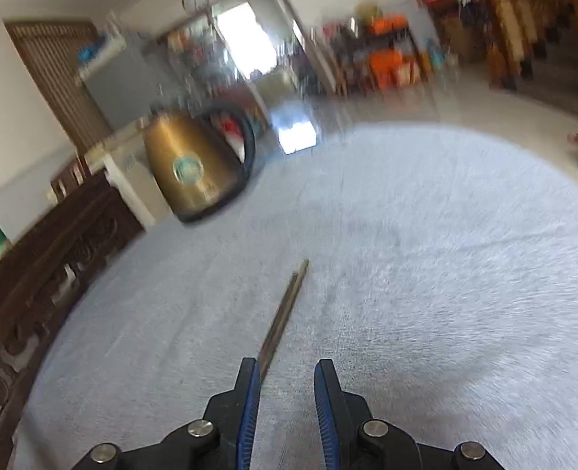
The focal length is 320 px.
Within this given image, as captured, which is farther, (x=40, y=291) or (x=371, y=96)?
(x=371, y=96)

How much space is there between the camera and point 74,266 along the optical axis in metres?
0.673

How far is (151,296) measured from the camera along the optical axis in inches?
17.80

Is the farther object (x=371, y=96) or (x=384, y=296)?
(x=371, y=96)

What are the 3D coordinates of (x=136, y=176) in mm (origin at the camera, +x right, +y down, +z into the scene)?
(-912, -376, 1776)

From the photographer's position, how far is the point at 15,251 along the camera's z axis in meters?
0.506

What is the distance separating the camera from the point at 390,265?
0.952 ft

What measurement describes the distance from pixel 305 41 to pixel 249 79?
1.015m

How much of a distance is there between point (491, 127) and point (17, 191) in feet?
10.237

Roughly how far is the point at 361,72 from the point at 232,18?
2.011 meters

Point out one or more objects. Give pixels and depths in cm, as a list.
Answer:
- chopstick [282,311]: 30.1 cm

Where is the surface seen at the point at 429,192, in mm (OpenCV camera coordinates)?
(168, -55, 360)

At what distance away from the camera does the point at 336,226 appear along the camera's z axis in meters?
0.385

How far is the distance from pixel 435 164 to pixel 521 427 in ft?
1.175

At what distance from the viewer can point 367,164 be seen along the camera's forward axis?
496 mm

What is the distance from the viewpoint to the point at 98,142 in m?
2.490

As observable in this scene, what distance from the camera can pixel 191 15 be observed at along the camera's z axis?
3679mm

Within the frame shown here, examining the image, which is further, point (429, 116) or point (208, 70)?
point (208, 70)
